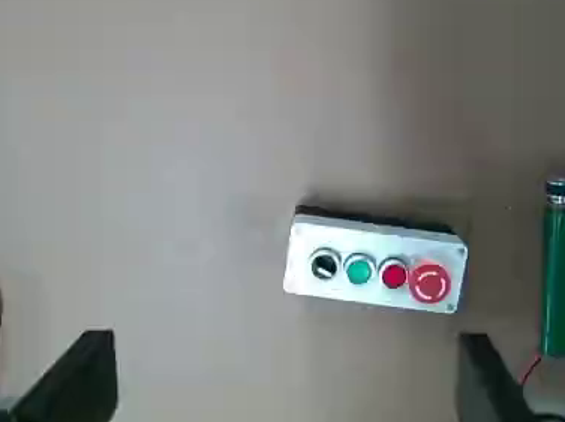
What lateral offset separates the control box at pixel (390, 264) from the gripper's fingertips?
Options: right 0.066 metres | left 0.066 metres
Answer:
right 0.066 metres
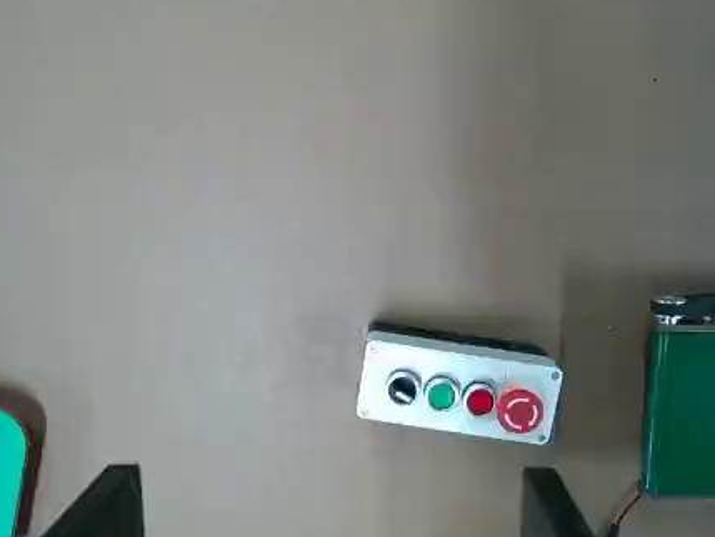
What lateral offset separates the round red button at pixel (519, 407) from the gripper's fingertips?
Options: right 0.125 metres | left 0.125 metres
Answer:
right 0.125 metres
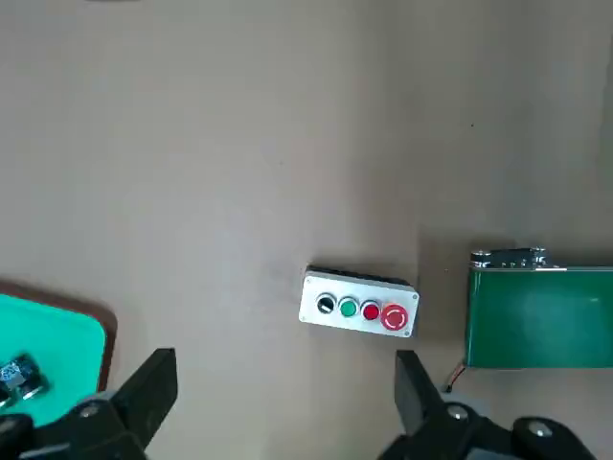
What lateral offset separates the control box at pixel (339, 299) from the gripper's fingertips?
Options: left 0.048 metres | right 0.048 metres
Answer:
right 0.048 metres
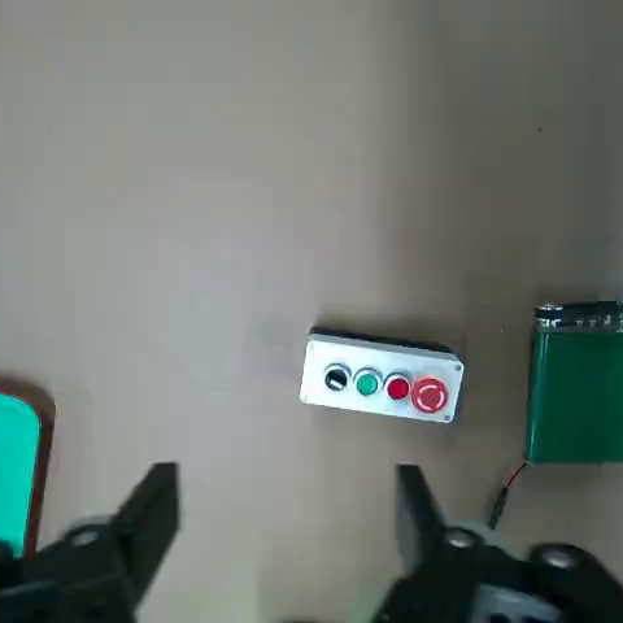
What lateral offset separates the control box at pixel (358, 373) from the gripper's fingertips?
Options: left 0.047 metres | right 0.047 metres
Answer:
right 0.047 metres
